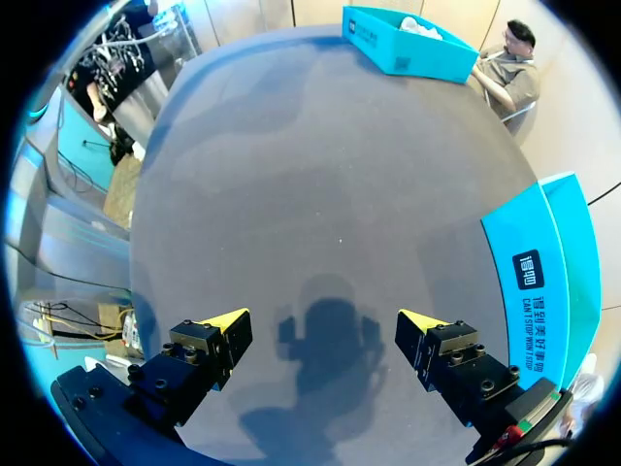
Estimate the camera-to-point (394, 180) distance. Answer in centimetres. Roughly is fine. 29 cm
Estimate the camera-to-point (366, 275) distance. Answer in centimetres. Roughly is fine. 26 cm
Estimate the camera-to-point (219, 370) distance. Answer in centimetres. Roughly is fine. 7 cm
